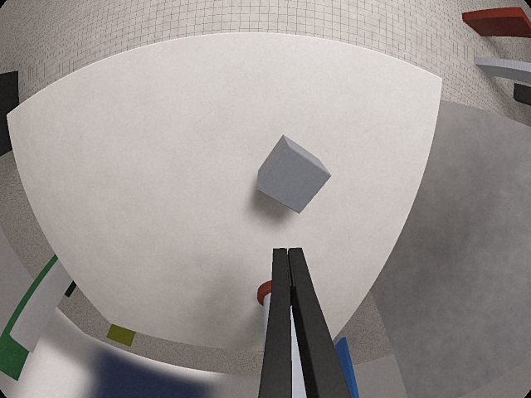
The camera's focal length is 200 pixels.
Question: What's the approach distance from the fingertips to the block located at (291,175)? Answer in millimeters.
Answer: Around 105mm forward.

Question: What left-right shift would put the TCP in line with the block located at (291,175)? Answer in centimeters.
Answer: 1.5cm to the right, roughly.

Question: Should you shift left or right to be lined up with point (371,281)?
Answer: It's right for point (371,281).

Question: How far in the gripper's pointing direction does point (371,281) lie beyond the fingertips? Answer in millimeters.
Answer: Still 158mm.

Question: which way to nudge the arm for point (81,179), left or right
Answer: That's left.

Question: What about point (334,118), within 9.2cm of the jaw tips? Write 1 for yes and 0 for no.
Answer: 0

